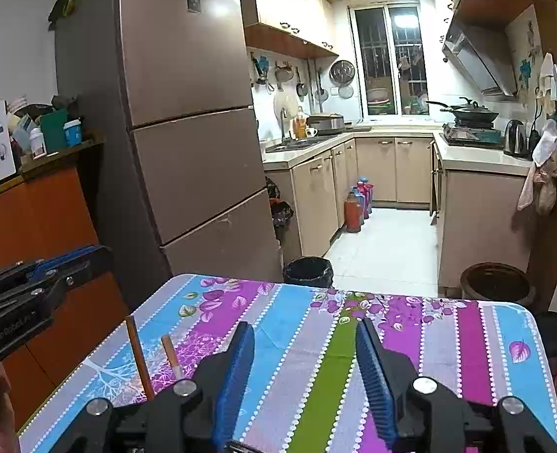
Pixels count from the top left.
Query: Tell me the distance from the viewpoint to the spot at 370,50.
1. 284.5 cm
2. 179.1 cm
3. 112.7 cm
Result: 1
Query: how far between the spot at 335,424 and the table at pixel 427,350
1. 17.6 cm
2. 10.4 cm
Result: 1
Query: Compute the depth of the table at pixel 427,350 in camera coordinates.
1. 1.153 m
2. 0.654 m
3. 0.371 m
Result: 3
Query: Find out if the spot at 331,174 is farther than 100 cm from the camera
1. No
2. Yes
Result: 2
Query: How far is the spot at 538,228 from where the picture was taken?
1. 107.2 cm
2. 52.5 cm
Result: 1
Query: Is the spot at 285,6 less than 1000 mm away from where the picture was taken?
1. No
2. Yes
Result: 1
